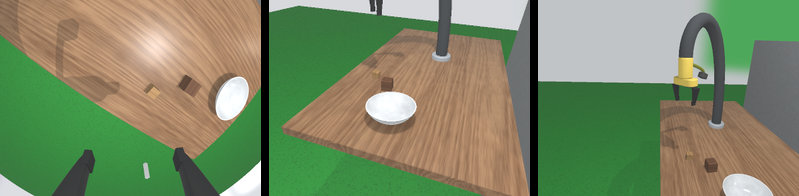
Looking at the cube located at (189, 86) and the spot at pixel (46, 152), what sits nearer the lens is the cube located at (189, 86).
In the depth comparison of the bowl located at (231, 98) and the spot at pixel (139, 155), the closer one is the bowl located at (231, 98).
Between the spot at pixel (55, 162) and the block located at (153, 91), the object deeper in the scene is the spot at pixel (55, 162).
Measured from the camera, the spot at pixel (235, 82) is 33 cm away.
